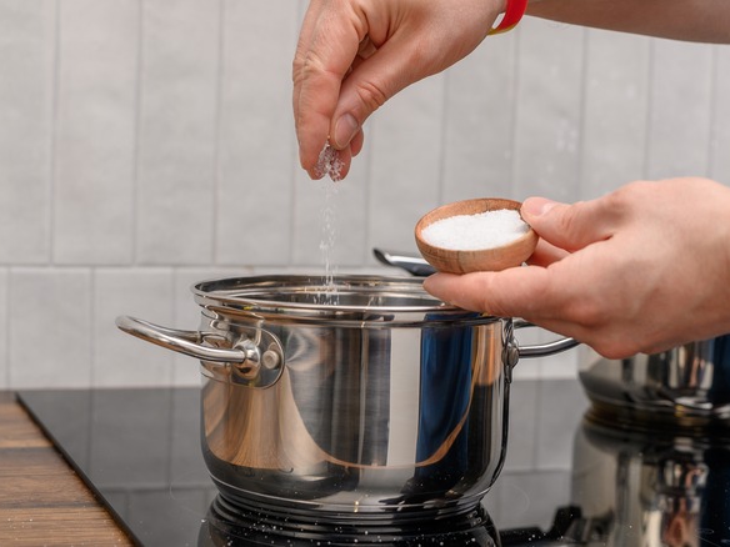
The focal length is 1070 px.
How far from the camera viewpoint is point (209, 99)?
4.43 feet

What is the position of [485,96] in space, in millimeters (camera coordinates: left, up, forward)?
(-166, 243, 1480)

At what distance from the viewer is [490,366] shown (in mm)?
726

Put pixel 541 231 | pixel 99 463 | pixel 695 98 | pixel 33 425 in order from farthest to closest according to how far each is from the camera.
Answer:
pixel 695 98 → pixel 33 425 → pixel 99 463 → pixel 541 231

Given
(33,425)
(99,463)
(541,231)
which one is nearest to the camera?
(541,231)

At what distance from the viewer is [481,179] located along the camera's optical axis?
1495 millimetres

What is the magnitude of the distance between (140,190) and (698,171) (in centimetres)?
84

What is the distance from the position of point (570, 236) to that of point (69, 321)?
808mm

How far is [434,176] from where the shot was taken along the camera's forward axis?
147 centimetres

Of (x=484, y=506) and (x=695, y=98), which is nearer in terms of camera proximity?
(x=484, y=506)

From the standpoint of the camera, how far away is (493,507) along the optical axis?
32.1 inches

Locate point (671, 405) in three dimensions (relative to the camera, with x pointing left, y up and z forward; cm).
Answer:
(-31, -13, 107)

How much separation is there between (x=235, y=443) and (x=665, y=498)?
347mm

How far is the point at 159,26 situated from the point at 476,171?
1.55ft

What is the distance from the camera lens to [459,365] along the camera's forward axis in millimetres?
699

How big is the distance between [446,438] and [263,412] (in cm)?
12

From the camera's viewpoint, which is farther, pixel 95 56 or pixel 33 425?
pixel 95 56

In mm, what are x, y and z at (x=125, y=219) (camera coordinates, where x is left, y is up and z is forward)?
(297, 67, 1332)

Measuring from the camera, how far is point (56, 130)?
1288mm

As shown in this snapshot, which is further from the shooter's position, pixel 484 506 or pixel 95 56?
pixel 95 56

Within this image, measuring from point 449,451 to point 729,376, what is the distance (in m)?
0.47

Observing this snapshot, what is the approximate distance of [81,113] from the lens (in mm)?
1295

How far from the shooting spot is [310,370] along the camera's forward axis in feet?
2.24
